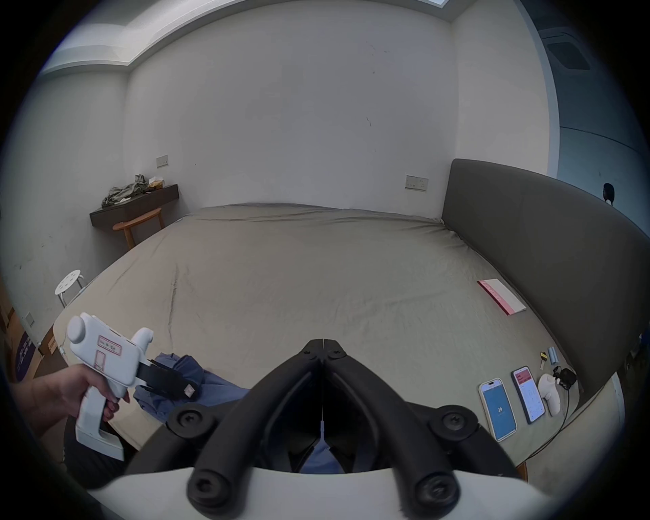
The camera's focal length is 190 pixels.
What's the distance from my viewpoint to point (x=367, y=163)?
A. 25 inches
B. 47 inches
B
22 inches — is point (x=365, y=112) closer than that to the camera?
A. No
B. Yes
A
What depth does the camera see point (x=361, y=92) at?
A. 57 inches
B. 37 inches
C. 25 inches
B
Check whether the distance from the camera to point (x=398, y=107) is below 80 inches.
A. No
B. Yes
B
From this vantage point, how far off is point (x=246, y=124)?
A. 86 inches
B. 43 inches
B
